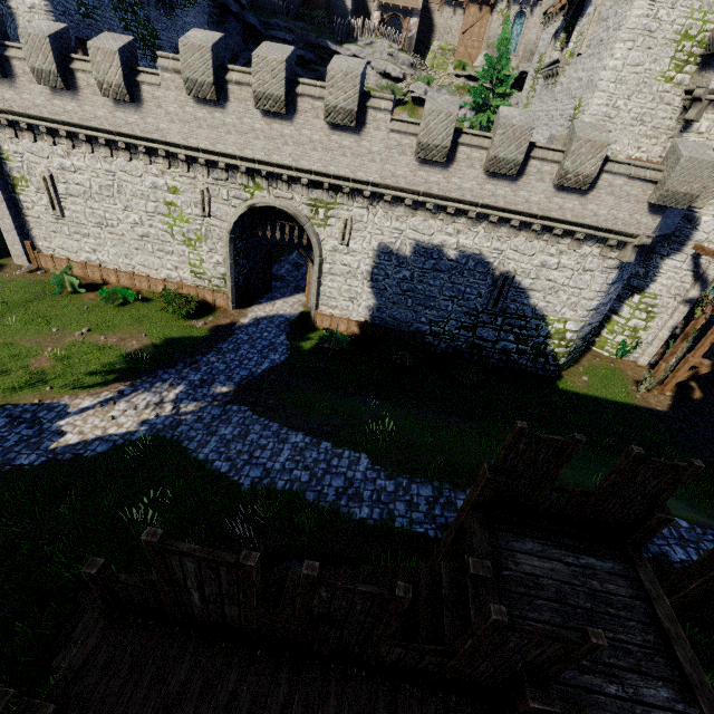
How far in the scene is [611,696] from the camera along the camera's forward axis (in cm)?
498

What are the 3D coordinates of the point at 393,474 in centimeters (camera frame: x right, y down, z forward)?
(121, 391, 1187)

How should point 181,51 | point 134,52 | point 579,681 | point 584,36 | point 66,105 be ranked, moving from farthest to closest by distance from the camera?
1. point 584,36
2. point 66,105
3. point 134,52
4. point 181,51
5. point 579,681

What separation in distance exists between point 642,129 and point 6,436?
32968 mm

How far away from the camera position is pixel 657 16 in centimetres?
1753

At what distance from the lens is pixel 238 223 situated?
18766 mm

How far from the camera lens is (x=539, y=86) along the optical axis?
29766mm

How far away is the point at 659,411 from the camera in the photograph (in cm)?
1980

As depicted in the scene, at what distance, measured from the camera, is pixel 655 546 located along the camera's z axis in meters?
9.63

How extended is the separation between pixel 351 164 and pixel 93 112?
12186mm

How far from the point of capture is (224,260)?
2000cm

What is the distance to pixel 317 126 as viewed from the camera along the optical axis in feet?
50.4

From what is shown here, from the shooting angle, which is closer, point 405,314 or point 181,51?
point 181,51

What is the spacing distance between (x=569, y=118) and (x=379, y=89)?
3162cm

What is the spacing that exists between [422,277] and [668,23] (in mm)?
17120

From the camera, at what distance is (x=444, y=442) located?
45.0 feet

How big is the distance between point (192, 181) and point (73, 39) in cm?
1393

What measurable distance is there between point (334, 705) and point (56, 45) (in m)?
23.8

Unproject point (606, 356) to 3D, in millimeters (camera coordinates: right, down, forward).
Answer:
(16861, -38, 24141)

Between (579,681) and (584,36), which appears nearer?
(579,681)

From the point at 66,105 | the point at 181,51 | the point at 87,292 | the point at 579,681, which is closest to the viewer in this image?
the point at 579,681

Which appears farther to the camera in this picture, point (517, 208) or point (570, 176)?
point (517, 208)

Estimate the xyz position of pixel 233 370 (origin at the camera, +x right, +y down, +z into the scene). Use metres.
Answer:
(-5.88, 0.66, 17.02)
